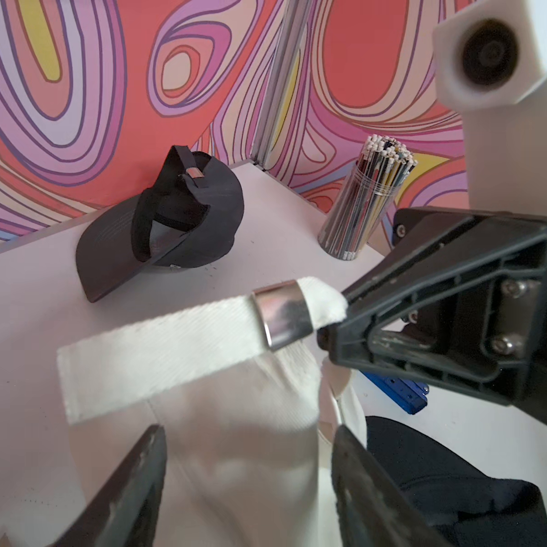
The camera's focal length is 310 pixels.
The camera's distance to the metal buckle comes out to 10 cm.
